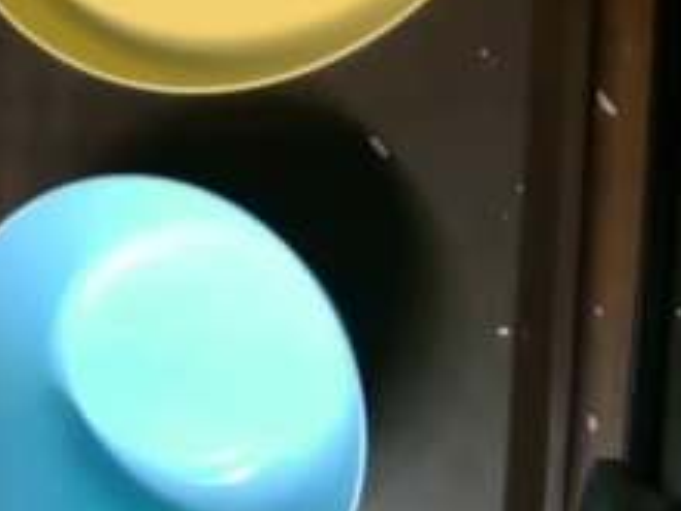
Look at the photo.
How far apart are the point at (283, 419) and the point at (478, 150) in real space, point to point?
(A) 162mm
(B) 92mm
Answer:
B
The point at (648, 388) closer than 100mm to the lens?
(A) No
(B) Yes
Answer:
A
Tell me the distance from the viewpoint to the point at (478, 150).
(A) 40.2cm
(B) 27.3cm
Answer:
B
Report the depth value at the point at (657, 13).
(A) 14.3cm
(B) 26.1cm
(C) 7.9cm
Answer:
B
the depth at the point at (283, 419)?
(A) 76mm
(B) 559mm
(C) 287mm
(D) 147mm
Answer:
C
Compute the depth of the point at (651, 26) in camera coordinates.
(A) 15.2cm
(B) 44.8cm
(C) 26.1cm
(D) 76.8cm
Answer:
C
